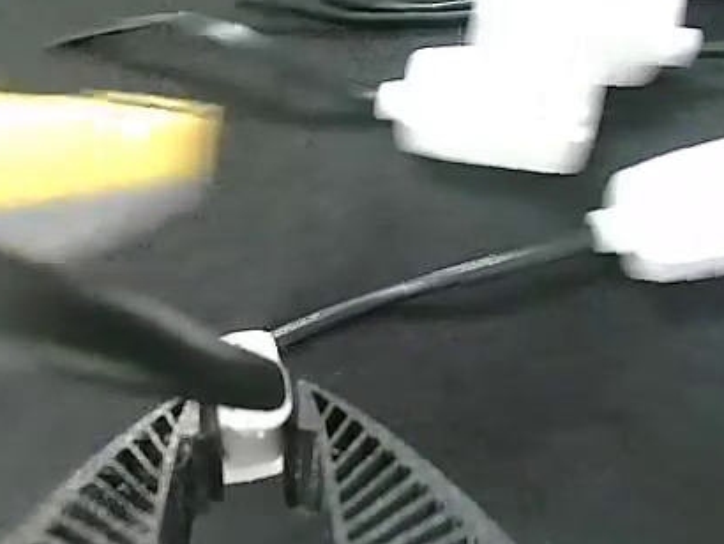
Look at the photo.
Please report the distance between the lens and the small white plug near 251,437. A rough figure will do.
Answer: Depth: 12 cm.
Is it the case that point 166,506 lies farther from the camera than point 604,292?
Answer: No
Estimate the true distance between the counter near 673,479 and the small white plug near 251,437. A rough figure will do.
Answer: Estimated: 13 cm.
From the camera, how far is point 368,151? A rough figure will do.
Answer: It's about 25 cm away.
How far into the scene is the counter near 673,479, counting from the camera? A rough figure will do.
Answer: Close to 20 cm.
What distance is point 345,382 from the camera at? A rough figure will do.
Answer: Close to 22 cm.
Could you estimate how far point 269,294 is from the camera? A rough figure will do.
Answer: Roughly 23 cm.
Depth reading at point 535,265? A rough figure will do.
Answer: Its depth is about 23 cm.
